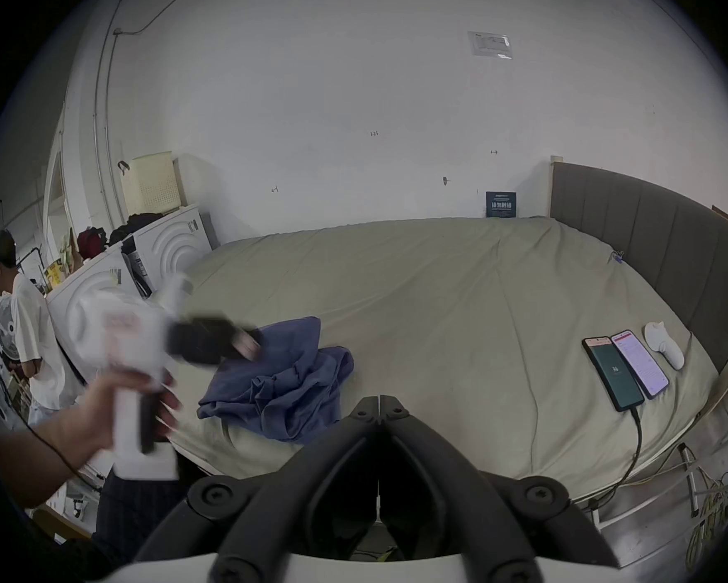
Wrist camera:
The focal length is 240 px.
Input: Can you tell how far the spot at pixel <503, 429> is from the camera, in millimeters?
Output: About 237mm from the camera.
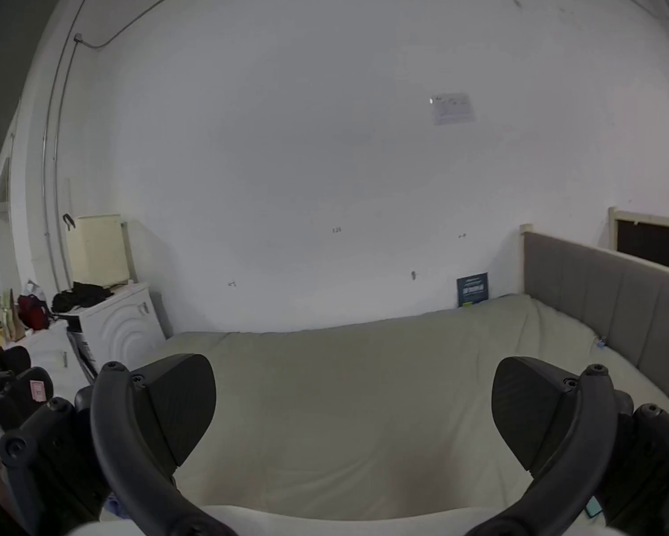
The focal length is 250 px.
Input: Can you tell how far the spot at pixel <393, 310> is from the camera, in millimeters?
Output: About 1264mm from the camera.
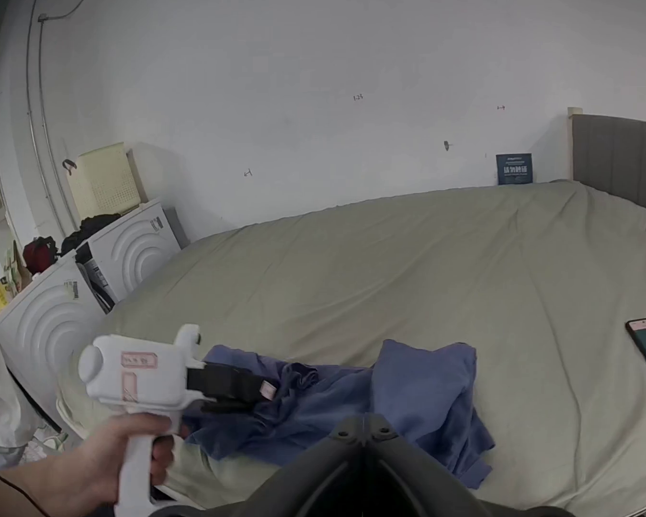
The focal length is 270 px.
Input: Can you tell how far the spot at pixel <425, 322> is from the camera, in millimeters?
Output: About 390mm from the camera.
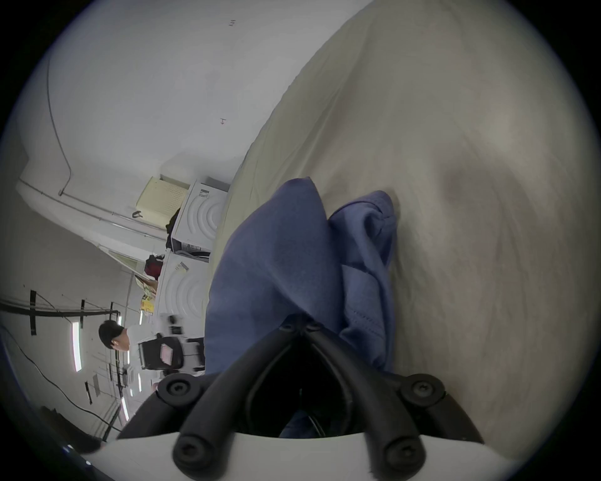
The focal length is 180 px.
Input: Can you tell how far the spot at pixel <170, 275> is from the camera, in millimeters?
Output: About 992mm from the camera.
